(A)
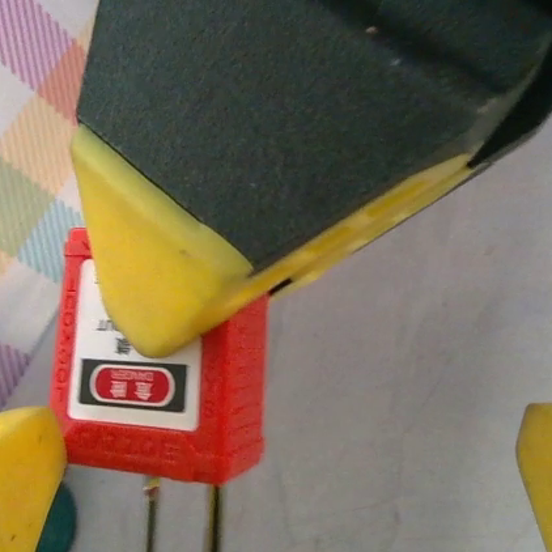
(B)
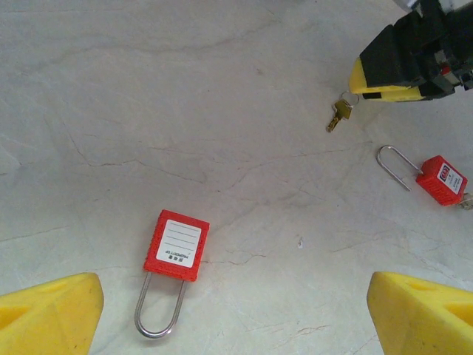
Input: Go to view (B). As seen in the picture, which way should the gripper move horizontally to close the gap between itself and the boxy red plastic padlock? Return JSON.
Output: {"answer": "right"}
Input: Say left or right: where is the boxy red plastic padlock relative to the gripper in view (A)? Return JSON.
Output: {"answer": "left"}
